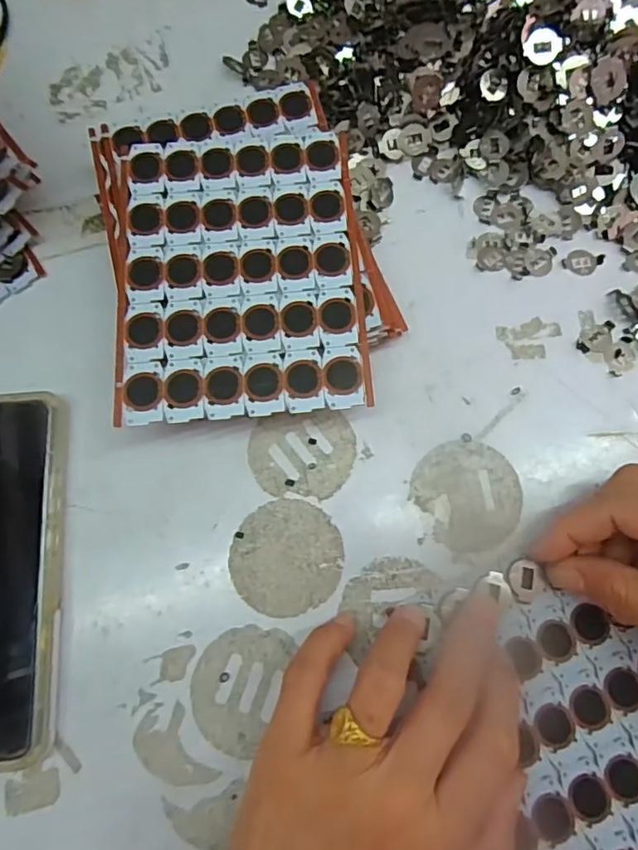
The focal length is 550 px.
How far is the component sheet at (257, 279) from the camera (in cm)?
27.0
